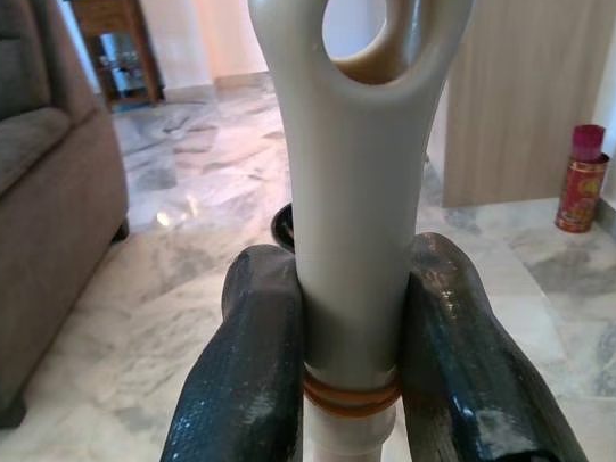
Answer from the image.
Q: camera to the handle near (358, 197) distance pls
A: 0.070 metres
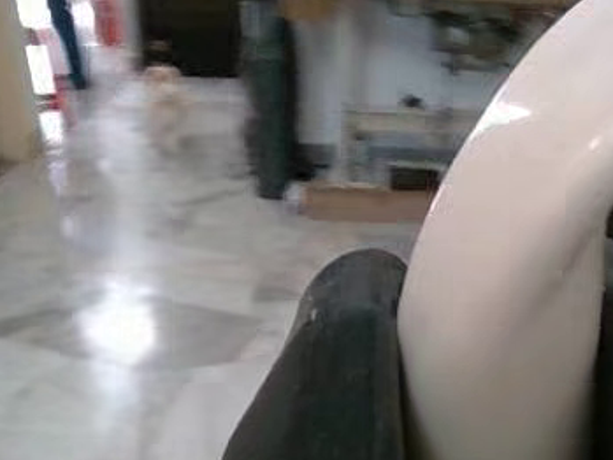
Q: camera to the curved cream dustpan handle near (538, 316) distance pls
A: 0.060 metres
